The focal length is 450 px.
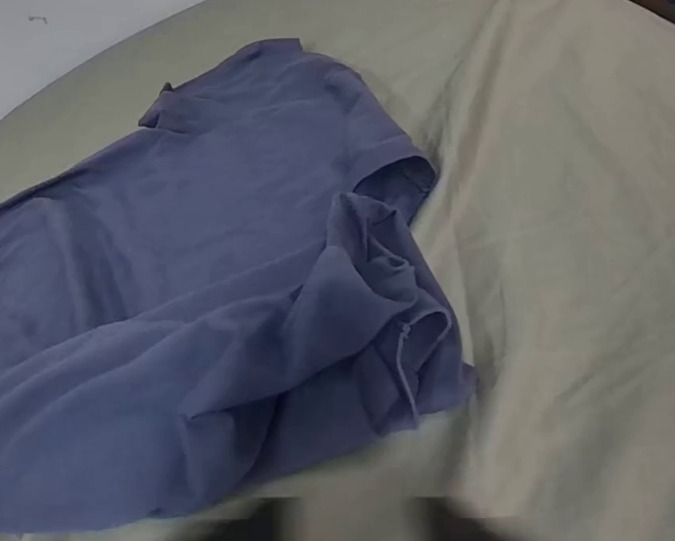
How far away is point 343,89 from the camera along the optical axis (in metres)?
0.32

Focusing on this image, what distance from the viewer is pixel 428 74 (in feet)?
1.09

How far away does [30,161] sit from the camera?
53.6cm

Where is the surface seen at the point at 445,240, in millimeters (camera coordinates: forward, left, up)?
(217, -53, 15)

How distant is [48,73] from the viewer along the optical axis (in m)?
0.94

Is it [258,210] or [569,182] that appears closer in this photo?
[569,182]

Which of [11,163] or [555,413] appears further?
[11,163]

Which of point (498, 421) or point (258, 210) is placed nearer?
point (498, 421)

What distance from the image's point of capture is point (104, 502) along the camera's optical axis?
14.0cm

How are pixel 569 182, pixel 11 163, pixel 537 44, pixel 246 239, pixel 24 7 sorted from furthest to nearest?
pixel 24 7, pixel 11 163, pixel 537 44, pixel 246 239, pixel 569 182

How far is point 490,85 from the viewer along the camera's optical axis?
0.30 meters

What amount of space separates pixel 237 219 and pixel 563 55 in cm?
28.6

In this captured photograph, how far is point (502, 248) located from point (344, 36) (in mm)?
344

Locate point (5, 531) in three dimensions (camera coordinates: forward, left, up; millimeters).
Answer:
(147, 156, -115)

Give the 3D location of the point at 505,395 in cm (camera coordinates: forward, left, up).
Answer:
(15.9, -6.4, -4.7)

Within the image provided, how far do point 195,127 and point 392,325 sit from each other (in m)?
0.31

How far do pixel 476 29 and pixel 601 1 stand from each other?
17.1cm

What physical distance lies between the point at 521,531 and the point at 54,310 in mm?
303

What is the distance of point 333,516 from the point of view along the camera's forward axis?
0.15 m

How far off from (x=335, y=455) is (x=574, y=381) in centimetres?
9.6

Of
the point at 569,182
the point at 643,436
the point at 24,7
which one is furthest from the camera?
the point at 24,7

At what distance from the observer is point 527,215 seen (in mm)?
214

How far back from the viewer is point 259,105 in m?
0.38
